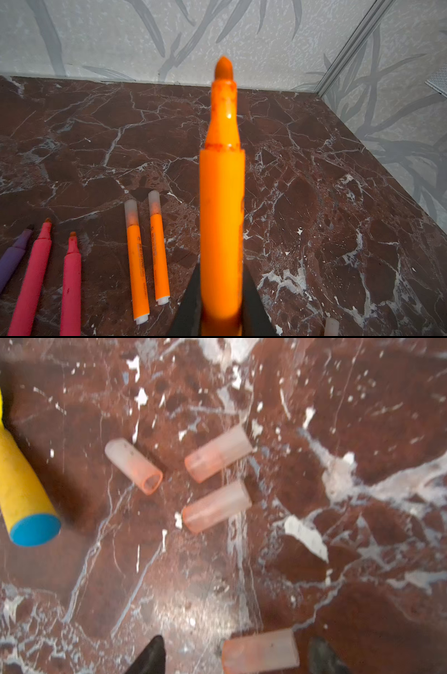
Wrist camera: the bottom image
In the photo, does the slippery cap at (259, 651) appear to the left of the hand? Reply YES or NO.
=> NO
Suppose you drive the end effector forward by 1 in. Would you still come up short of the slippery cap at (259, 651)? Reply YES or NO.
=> NO
